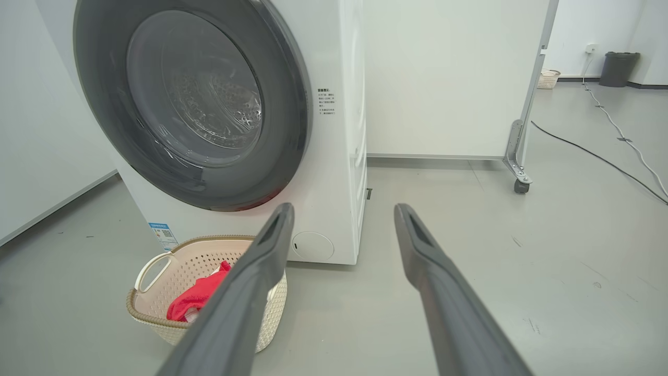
Operator: Please compute the straight-line distance between the spot at (116, 187) and the spot at (279, 199). Give it in mm. Format: JSON
Robot: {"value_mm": 1187}
Operator: Distance from camera: which is greater, the spot at (111, 173) or the spot at (279, 199)? Format: JSON
Robot: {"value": "spot at (111, 173)"}
Operator: Going by depth from the camera, is the spot at (539, 104) the nearer one relative to the spot at (211, 23)? Format: JSON
Robot: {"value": false}
Operator: Which of the spot at (163, 149) and the spot at (116, 187) is the camera farther from? Format: JSON
Robot: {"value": "spot at (116, 187)"}
Operator: Roughly how far is the spot at (539, 104) from the spot at (111, 173) in the actual scene (mm)? Format: JSON
Robot: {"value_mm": 2779}
Operator: What depth would a depth sensor at the camera report for the spot at (186, 48) (mm)? Format: JSON
Robot: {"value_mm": 476}
